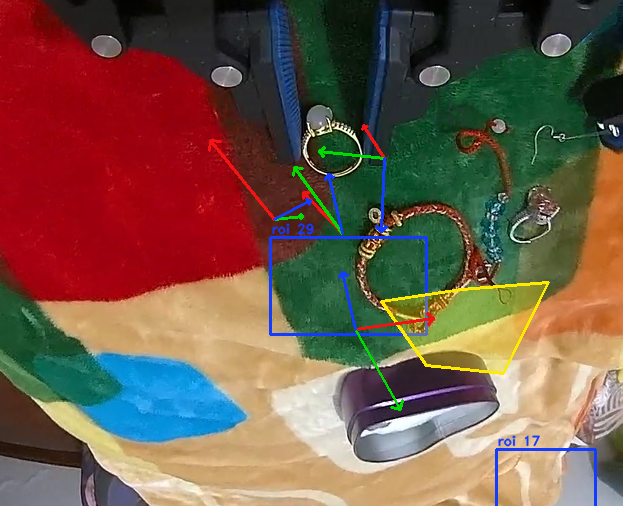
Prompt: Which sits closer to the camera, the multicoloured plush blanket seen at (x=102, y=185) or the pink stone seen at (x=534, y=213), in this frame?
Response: the multicoloured plush blanket

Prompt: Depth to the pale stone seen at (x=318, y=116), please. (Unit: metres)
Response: about 0.115 m

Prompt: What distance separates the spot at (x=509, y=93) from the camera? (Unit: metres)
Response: about 0.114 m

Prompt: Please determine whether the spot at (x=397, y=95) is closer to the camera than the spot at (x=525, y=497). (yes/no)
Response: yes

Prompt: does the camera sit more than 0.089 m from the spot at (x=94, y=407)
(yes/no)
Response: yes

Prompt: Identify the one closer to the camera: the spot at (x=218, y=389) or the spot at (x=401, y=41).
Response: the spot at (x=401, y=41)

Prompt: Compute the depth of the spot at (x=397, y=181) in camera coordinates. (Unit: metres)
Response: about 0.136 m

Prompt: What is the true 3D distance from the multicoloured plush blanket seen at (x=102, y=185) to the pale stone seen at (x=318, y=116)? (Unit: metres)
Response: about 0.073 m

